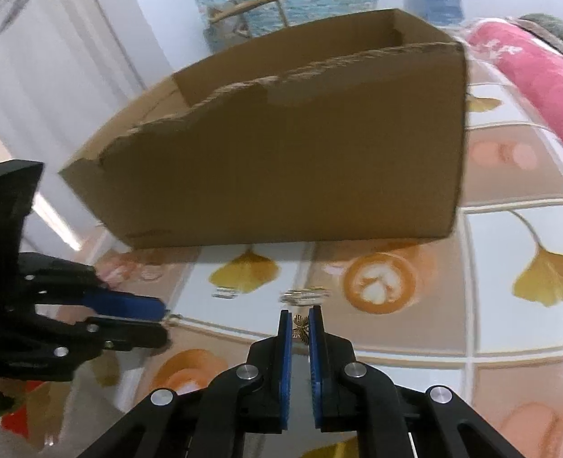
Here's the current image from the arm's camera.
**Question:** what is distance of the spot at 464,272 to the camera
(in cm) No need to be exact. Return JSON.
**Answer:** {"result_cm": 13}

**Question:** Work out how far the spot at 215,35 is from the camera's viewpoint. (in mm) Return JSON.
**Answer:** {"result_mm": 1569}

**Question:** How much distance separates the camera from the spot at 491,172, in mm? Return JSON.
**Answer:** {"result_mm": 157}

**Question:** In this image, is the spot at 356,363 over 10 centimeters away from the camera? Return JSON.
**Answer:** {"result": false}

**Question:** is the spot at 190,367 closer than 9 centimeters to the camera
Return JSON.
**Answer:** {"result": false}

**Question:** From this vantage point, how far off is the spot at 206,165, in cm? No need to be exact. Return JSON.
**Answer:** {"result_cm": 15}

